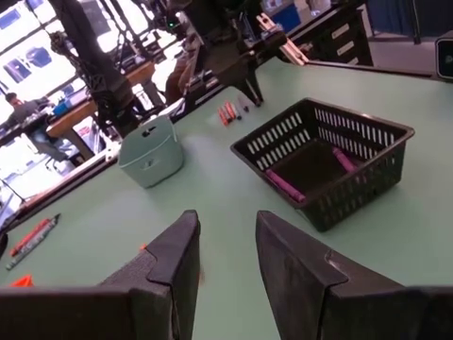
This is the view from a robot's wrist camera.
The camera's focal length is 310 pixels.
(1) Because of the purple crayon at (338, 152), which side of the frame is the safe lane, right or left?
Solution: left
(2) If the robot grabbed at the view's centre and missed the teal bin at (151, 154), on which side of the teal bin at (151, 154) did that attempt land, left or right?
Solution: right
